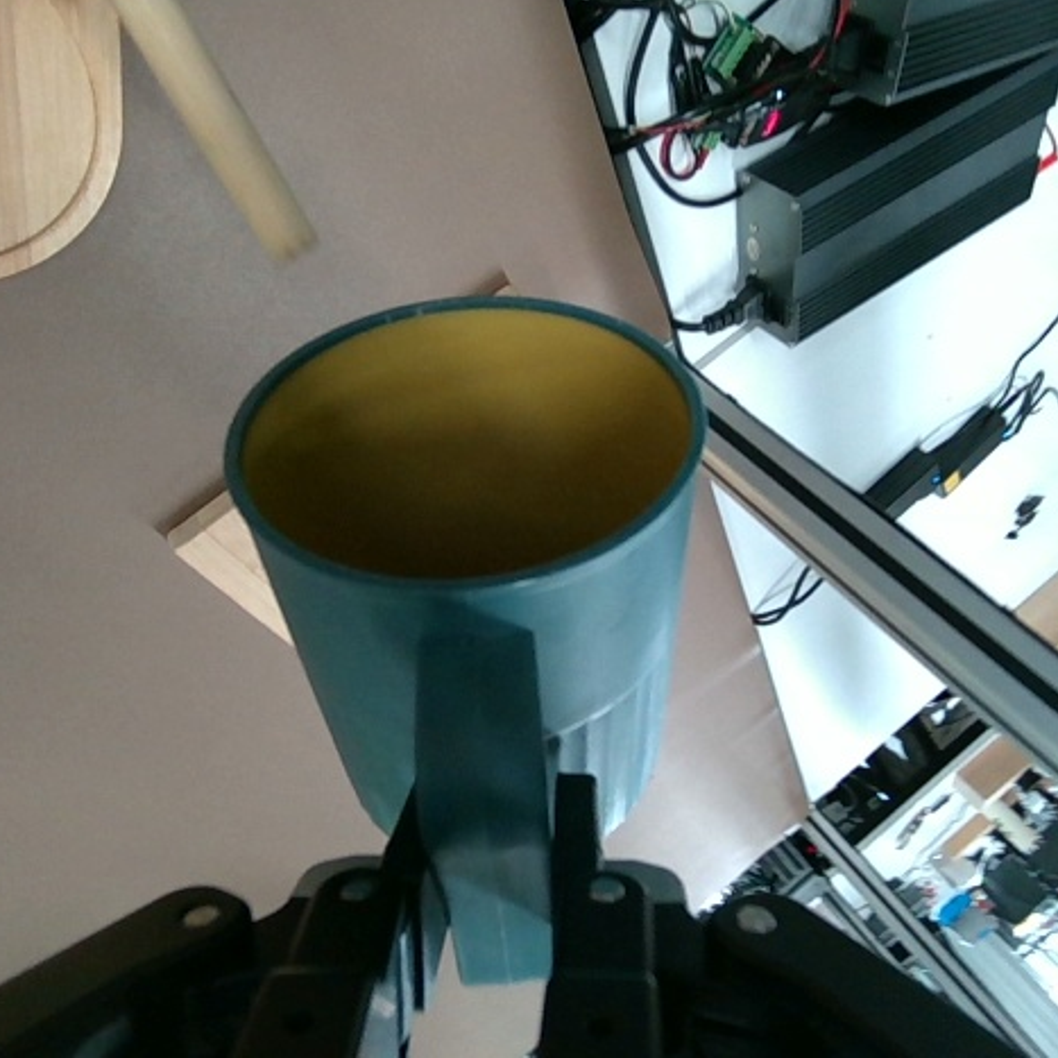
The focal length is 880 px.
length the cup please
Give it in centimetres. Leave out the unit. 11.0
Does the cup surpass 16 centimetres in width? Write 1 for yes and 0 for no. 0
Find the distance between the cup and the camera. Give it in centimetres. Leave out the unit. 19.2
